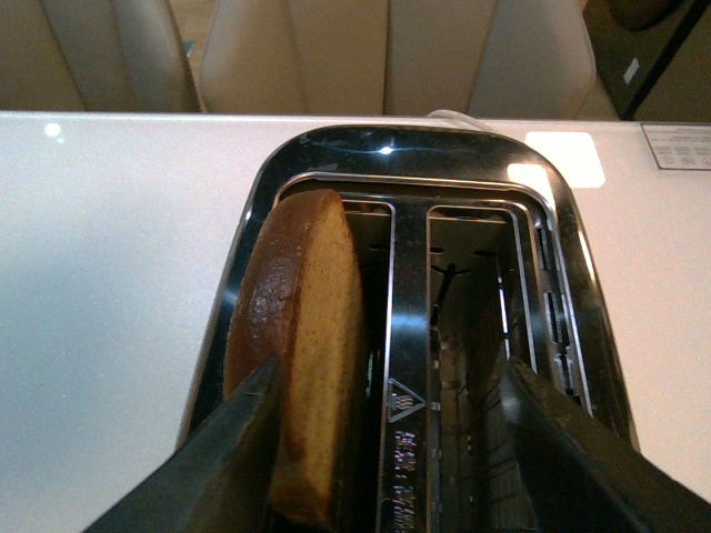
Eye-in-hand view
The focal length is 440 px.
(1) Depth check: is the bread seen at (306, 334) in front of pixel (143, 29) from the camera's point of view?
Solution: Yes
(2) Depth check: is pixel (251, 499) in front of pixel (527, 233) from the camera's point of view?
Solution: Yes
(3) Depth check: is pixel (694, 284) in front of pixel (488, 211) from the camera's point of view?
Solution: No
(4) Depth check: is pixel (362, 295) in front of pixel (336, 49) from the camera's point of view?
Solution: Yes
